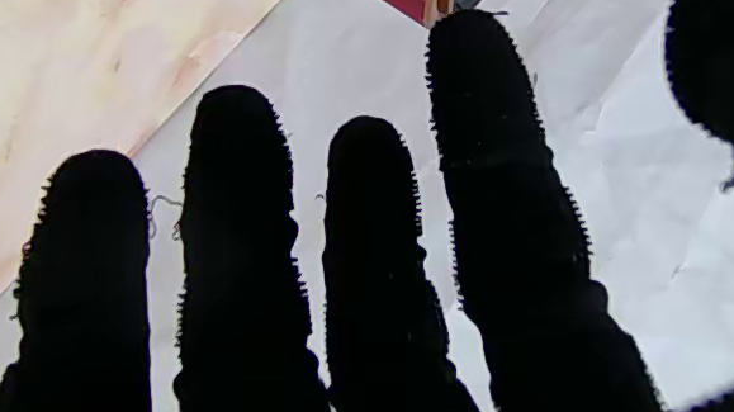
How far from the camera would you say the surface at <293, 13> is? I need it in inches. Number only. 21.1
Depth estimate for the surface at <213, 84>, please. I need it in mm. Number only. 512
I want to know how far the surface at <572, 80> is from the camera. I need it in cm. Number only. 50.6
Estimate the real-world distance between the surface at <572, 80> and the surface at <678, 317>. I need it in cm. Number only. 18.0
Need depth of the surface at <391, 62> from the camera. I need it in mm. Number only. 514
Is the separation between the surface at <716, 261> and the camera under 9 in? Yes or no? No
